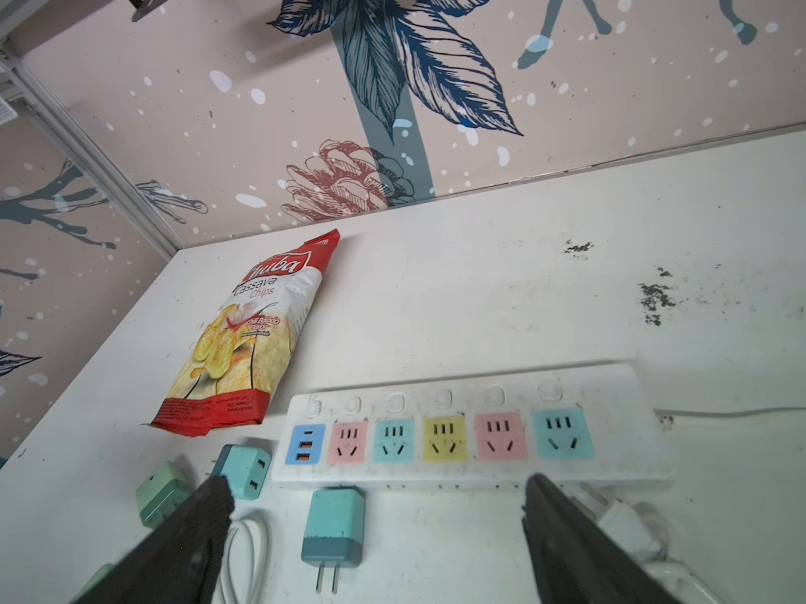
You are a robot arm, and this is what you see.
When passing the long power strip over to the teal plug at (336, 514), does the object travel rightward in the photo?
(a) yes
(b) no

b

If the long power strip started tipping sideways toward the teal plug, which side of the long power strip, left or right as the camera sees it, would need a brace?
(a) right
(b) left

b

